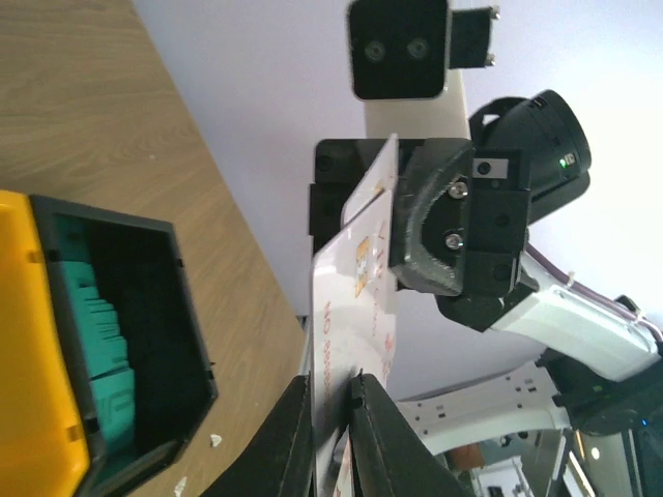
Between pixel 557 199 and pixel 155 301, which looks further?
pixel 155 301

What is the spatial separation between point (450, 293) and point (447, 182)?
4.9 cm

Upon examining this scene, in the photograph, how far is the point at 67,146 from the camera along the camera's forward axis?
351 millimetres

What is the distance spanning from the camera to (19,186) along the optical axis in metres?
0.294

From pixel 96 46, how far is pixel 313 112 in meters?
0.302

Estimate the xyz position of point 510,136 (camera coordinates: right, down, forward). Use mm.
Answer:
(107, -69, 240)

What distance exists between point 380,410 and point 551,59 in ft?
2.194

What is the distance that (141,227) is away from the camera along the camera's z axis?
0.286 m

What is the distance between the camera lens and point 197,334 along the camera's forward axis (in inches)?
12.11

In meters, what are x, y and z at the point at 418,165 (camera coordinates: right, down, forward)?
(0.031, -0.031, 0.143)

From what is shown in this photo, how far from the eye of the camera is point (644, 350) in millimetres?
365

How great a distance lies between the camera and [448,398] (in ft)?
1.649

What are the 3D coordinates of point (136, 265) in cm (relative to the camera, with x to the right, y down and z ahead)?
(-15.3, 1.0, 31.9)

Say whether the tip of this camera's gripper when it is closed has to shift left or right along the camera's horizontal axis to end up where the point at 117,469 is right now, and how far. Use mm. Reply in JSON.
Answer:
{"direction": "left", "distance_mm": 131}

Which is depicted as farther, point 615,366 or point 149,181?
point 149,181

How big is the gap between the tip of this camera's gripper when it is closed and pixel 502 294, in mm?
114

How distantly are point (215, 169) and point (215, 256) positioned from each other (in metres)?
0.160

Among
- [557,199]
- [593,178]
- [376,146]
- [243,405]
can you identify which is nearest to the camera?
[376,146]

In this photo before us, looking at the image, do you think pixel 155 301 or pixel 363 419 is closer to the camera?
pixel 363 419

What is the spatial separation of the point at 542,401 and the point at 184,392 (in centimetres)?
37.2

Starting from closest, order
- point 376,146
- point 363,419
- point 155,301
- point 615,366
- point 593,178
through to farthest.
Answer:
point 363,419 < point 376,146 < point 155,301 < point 615,366 < point 593,178

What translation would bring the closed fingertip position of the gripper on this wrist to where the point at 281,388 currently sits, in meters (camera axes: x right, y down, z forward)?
(-0.072, 0.163, 0.494)

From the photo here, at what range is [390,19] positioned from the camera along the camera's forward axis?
0.538 ft

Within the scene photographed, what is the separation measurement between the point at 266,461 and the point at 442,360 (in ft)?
2.723

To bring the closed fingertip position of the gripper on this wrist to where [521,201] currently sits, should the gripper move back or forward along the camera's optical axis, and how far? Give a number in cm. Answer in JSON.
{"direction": "forward", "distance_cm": 8.5}

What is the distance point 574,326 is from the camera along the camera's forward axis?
0.343 m

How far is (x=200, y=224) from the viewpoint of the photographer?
52.7cm
